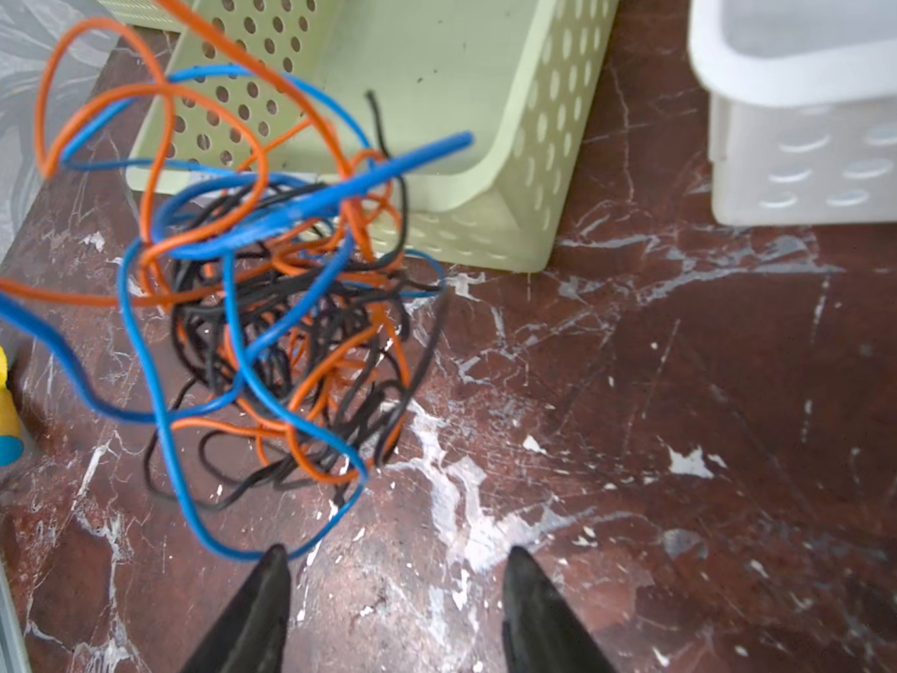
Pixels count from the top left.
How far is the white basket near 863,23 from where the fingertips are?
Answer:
22.2 cm from the fingertips.
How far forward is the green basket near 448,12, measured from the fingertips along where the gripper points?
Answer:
Approximately 23.9 cm.
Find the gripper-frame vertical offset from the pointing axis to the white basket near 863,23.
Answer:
The gripper should go 10.2 cm up.
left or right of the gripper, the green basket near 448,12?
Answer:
Easy: right.
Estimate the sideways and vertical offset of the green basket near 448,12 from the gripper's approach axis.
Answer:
You'd move 3.7 cm right and 11.7 cm up.
